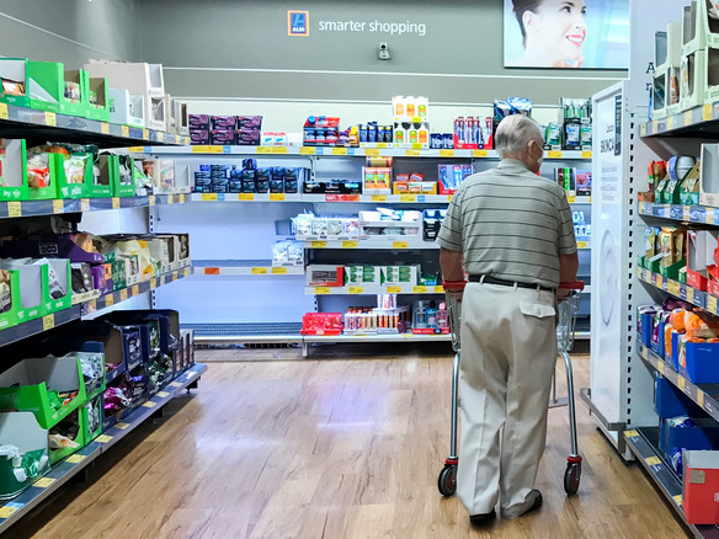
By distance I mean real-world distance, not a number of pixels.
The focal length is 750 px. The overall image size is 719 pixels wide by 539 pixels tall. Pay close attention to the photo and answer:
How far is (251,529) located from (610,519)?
60.5 inches

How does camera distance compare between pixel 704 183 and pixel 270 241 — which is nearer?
pixel 704 183

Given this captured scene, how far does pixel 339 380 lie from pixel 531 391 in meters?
2.80

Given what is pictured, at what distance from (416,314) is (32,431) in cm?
379

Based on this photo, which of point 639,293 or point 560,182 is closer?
point 639,293

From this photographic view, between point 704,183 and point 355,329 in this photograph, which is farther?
point 355,329

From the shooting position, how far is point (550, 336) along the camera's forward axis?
311cm

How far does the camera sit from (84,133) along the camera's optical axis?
14.1 feet

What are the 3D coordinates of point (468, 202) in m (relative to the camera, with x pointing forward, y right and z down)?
(3.14, 0.46, -0.28)

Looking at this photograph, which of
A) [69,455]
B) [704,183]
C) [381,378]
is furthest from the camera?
[381,378]

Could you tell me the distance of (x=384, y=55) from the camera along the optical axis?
22.4ft

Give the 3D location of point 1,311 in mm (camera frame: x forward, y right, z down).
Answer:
(3001, -1384, 165)

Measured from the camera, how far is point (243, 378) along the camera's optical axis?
5.89 m

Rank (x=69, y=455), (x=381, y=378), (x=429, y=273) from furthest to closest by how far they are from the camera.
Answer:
(x=429, y=273), (x=381, y=378), (x=69, y=455)

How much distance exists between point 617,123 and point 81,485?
3.23m

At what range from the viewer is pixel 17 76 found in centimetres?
338

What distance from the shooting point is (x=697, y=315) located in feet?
10.0

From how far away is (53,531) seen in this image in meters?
3.29

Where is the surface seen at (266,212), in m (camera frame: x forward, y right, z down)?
(7.15, -0.87, -0.54)

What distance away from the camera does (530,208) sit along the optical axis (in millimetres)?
3026

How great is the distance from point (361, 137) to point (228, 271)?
163cm

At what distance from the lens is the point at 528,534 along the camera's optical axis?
3082 millimetres

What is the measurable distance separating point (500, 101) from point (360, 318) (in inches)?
86.8
